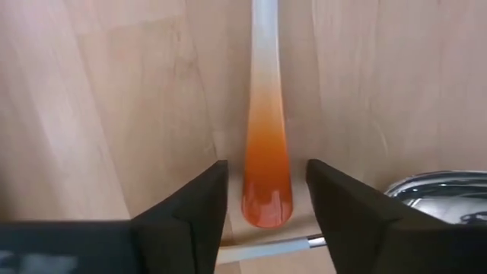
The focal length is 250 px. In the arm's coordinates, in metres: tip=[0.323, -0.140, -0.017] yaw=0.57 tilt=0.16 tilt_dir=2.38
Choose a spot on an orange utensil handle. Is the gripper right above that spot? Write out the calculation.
Orange utensil handle: pixel (266, 175)
Where the gripper would land: (266, 177)
Offset right in the picture ≈ -0.001 m
Offset up in the picture ≈ 0.006 m
Picture right, in the arm's axes = (cos(yaw), sin(yaw)) = (cos(0.57), sin(0.57)) = (0.842, 0.540)
Picture up, in the arm's axes = (-sin(yaw), cos(yaw)) = (-0.540, 0.842)
Move = offset right × picture right + offset up × picture up = -0.001 × (0.842, 0.540) + 0.006 × (-0.540, 0.842) = (-0.004, 0.005) m
New position = tip + move = (0.323, -0.140) + (-0.004, 0.005) = (0.319, -0.135) m
Distance to move = √((-0.004)² + 0.005²) = 0.006 m
Lined up (within 0.02 m)? 0.006 < 0.02, so yes
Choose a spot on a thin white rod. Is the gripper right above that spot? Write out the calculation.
Thin white rod: pixel (266, 247)
Where the gripper would land: (266, 177)
Offset right in the picture ≈ 0.000 m
Offset up in the picture ≈ -0.027 m
Picture right, in the arm's axes = (cos(yaw), sin(yaw)) = (cos(0.57), sin(0.57)) = (0.842, 0.540)
Picture up, in the arm's axes = (-sin(yaw), cos(yaw)) = (-0.540, 0.842)
Move = offset right × picture right + offset up × picture up = 0.000 × (0.842, 0.540) + (-0.027) × (-0.540, 0.842) = (0.015, -0.023) m
New position = tip + move = (0.323, -0.140) + (0.015, -0.023) = (0.338, -0.163) m
Distance to move = √(0.015² + (-0.023)²) = 0.027 m
Lined up (within 0.02 m)? 0.027 ≥ 0.02, so no
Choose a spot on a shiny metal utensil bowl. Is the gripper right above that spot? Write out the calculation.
Shiny metal utensil bowl: pixel (441, 193)
Where the gripper would land: (266, 177)
Offset right in the picture ≈ 0.066 m
Offset up in the picture ≈ -0.001 m
Picture right, in the arm's axes = (cos(yaw), sin(yaw)) = (cos(0.57), sin(0.57)) = (0.842, 0.540)
Picture up, in the arm's axes = (-sin(yaw), cos(yaw)) = (-0.540, 0.842)
Move = offset right × picture right + offset up × picture up = 0.066 × (0.842, 0.540) + (-0.001) × (-0.540, 0.842) = (0.056, 0.035) m
New position = tip + move = (0.323, -0.140) + (0.056, 0.035) = (0.379, -0.105) m
Distance to move = √(0.056² + 0.035²) = 0.066 m
Lined up (within 0.02 m)? 0.066 ≥ 0.02, so no
